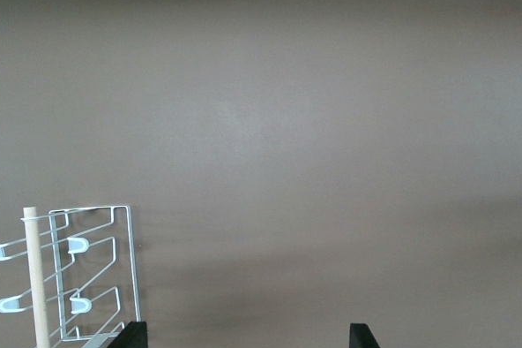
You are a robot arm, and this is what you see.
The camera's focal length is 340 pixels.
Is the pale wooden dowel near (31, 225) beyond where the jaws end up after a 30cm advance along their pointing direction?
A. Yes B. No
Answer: B.
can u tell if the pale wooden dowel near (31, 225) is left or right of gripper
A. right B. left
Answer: B.
